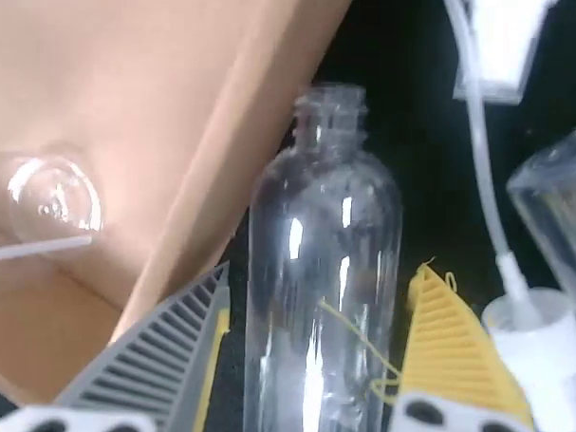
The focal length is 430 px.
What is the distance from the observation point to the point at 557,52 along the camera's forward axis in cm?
12.3

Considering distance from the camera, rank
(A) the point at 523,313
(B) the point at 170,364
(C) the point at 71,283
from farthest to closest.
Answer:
(C) the point at 71,283
(A) the point at 523,313
(B) the point at 170,364

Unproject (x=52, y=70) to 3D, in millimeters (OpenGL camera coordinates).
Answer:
(-91, 56, -165)

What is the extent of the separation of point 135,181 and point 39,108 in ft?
0.16

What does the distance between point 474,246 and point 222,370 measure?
102 mm

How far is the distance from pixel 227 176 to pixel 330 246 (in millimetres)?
30

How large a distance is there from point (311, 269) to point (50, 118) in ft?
0.42

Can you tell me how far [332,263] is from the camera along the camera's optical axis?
0.10 meters

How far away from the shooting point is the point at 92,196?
168 mm

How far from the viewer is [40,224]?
0.17 meters

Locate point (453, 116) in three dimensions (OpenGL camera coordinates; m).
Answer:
(0.051, 0.031, -0.135)

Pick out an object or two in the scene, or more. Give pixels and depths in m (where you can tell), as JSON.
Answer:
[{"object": "clear uncapped bottle", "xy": [324, 182]}, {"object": "cardboard box", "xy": [271, 106], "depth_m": 0.107}]

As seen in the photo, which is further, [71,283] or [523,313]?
[71,283]

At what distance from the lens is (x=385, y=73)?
5.43 inches

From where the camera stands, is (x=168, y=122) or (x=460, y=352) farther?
(x=168, y=122)

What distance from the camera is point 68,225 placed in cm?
17.2

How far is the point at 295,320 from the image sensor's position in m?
0.10

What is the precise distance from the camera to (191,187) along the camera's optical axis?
9.3 centimetres
